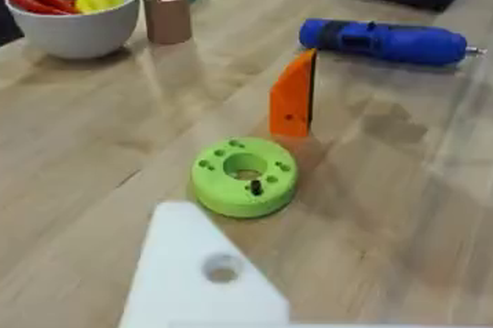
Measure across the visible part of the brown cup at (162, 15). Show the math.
Actual span ≈ 5.6 cm
Edge pixels: (145, 17), (189, 12)
Span in pixels = √((189 - 145)² + (17 - 12)²) = 44 px
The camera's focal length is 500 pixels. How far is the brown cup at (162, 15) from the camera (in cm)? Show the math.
Depth = focal length × actual span / span in pixels = 500 × 5.6 / 44 = 63.6 cm
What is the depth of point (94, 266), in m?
0.36
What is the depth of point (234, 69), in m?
0.61
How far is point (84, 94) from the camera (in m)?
0.55
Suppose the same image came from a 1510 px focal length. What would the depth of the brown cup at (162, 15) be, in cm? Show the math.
Depth = focal length × actual span / span in pixels = 1510 × 5.6 / 44 = 192.2 cm
